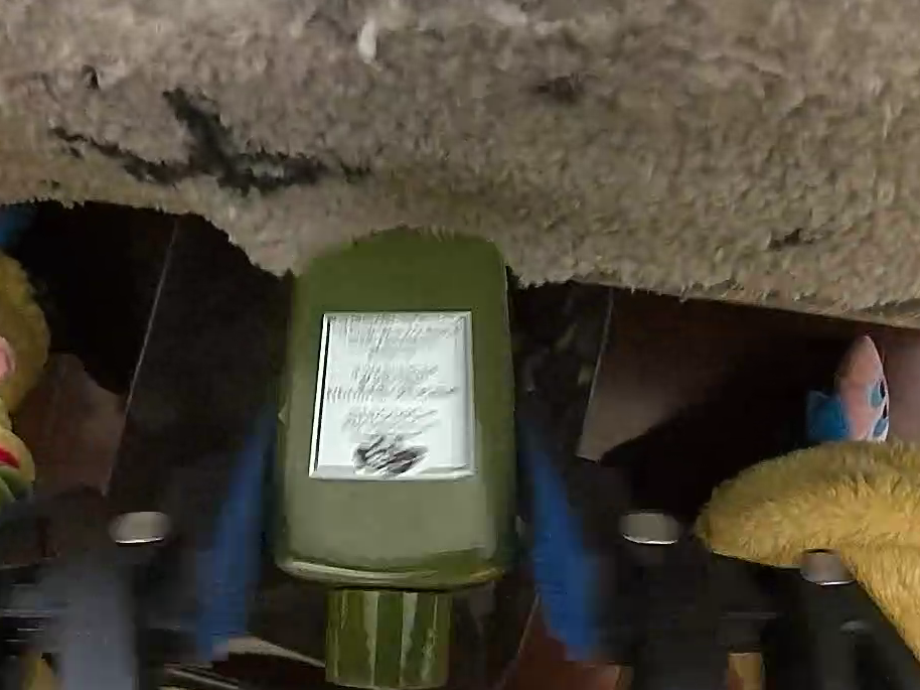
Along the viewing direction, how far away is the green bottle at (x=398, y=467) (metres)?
Approx. 0.093 m.

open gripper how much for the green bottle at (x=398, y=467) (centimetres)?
Approx. 3.8 cm.

